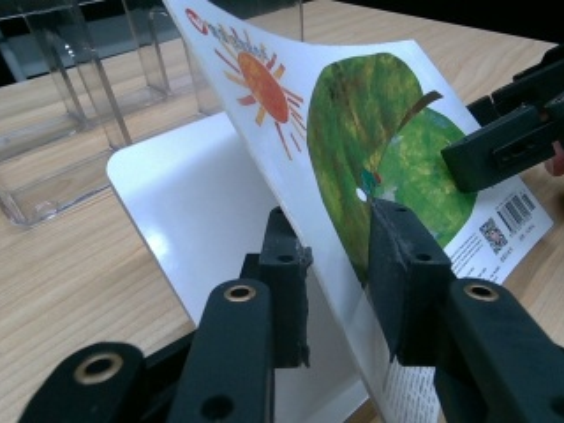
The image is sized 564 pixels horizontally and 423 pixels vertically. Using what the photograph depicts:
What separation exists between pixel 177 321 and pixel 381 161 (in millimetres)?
120

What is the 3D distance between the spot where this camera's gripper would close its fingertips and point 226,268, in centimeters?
4.6

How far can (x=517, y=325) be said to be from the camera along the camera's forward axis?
59 mm

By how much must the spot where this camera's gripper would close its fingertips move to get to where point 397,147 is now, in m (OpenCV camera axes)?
(0.036, -0.036, 0.054)

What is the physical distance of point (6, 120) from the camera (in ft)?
1.177

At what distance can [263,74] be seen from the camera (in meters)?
0.110

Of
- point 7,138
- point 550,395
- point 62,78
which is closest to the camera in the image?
point 550,395

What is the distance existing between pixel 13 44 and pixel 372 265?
184.7 cm

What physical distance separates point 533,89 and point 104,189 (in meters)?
0.273

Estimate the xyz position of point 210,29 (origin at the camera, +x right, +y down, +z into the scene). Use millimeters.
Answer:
(-18, -47, 99)

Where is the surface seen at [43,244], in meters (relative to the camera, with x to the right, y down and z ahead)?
(-0.140, 0.019, 0.230)

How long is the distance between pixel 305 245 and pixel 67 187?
9.37 inches

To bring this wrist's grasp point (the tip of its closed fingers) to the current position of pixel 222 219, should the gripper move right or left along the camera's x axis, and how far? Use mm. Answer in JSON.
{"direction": "left", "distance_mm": 38}

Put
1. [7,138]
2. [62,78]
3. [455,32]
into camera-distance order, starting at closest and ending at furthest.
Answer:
[62,78]
[7,138]
[455,32]

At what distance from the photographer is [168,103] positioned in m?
0.368

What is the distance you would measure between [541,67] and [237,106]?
0.673ft

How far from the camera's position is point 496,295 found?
67 mm

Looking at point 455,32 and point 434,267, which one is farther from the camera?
point 455,32

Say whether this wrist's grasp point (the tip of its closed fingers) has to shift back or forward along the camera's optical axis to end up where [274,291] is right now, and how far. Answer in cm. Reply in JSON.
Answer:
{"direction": "back", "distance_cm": 3.6}

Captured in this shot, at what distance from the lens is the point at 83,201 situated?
25.9 centimetres

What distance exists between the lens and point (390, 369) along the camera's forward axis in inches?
3.75

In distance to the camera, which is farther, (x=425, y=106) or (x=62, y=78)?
(x=62, y=78)

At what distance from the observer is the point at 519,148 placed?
158 mm

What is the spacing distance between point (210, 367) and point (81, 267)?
19.0cm

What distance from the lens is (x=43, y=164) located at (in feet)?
0.977

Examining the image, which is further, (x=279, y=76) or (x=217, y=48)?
(x=279, y=76)

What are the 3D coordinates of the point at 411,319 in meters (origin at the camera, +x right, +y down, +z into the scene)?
(0.026, 0.021, 0.074)
